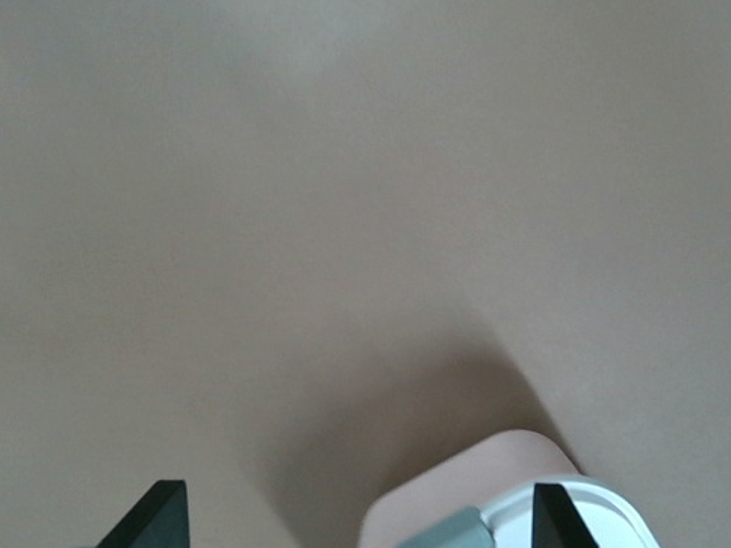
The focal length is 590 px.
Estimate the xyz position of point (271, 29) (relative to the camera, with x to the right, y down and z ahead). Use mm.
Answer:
(-72, -188, 461)

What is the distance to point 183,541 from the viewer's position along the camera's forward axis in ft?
0.497

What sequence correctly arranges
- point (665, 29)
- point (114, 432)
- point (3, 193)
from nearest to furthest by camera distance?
point (665, 29) < point (3, 193) < point (114, 432)

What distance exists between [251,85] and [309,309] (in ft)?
0.607

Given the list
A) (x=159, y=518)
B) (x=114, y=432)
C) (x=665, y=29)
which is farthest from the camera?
(x=114, y=432)

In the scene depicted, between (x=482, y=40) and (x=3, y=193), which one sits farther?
(x=3, y=193)

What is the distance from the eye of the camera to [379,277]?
492 millimetres

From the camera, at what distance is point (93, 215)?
492 mm

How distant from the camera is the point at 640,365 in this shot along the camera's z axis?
1.633 ft

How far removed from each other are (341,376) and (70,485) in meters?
0.267

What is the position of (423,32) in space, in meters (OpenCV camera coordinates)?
(0.045, -0.187, 0.458)

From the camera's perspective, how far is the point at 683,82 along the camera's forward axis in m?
0.456

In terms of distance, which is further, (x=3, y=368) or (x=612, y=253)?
(x=3, y=368)

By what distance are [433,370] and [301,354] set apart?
0.114 meters

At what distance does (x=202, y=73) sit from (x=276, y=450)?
32.2cm

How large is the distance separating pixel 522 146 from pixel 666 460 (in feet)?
1.029

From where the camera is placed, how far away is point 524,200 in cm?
47.7

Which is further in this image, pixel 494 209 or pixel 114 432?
pixel 114 432

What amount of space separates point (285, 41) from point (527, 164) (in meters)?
0.214

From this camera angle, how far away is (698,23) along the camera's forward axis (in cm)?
44.8

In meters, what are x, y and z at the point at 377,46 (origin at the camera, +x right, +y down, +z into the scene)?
(0.010, -0.177, 0.461)

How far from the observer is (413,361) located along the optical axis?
50.4 centimetres

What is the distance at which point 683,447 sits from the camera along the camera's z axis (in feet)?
1.672
